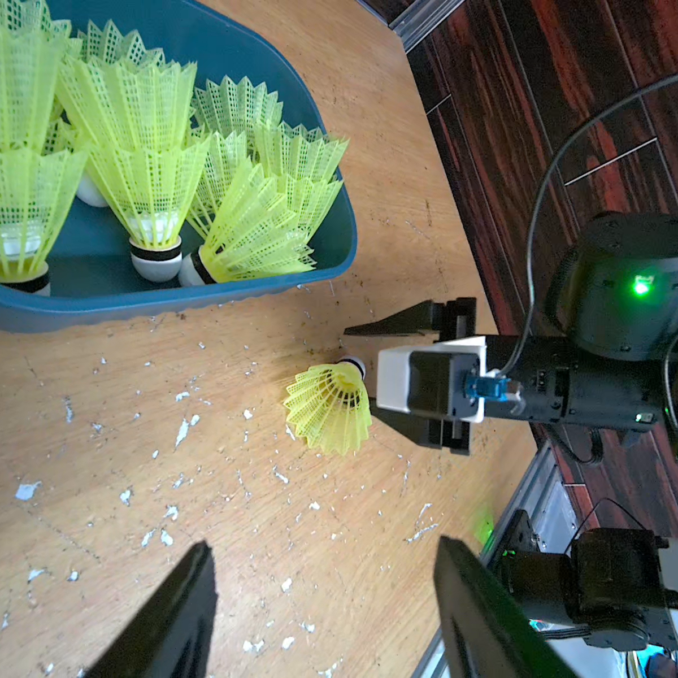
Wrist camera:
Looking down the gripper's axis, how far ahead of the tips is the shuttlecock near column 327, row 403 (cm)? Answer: 18.5
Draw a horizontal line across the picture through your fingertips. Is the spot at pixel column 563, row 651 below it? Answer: yes
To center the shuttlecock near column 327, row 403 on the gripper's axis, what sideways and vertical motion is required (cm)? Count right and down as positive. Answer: [0.9, 8.9]
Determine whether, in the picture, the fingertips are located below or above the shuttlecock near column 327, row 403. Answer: below
